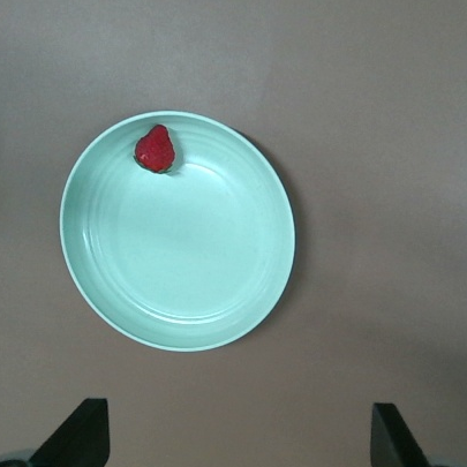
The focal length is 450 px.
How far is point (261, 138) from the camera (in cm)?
36.2
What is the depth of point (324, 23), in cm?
33.6
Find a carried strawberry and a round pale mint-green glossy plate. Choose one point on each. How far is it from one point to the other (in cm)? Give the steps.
Carried strawberry: at (153, 150), depth: about 34.4 cm
Round pale mint-green glossy plate: at (179, 254), depth: about 39.0 cm
Gap in the image plane: about 8.0 cm
Depth gap = 39.0 - 34.4 = 4.6 cm
Total distance = sqrt(gap in the image plane^2 + depth gap^2) = sqrt(8.0^2 + 4.6^2) = 9.2 cm
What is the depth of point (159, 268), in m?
0.395
